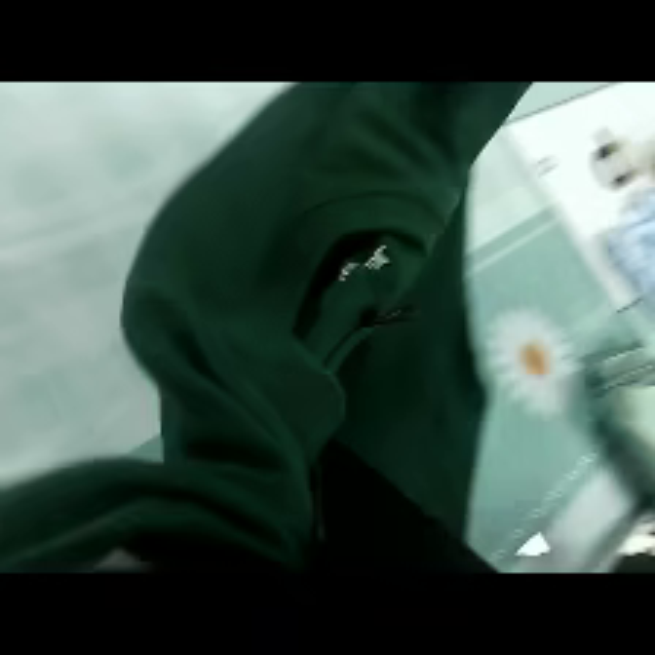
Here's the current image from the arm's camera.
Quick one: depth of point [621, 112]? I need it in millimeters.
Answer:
Roughly 994 millimeters.
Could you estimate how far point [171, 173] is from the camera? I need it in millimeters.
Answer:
591 millimeters, roughly.
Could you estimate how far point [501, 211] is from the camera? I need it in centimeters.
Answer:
It's roughly 79.4 centimeters from the lens.
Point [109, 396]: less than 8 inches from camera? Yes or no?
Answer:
No
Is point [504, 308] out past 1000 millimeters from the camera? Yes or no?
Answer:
No
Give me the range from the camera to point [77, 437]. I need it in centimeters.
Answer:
That's 48.0 centimeters.
